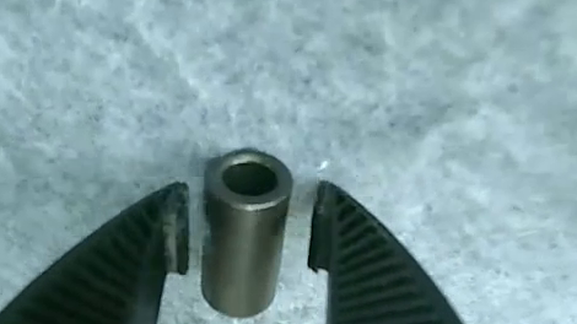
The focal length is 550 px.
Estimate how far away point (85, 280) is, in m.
0.092
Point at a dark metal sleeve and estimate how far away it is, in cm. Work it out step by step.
Position in the image: (246, 259)
Endpoints: (205, 231), (283, 235)
Size in the image = √((283 - 205)² + (235 - 231)²) = 78 px
Actual size ≈ 1.6 cm
Depth = focal length × actual size / size in the image = 550 × 1.6 / 78 = 11.3 cm
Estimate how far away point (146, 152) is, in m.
0.120
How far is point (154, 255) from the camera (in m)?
0.102
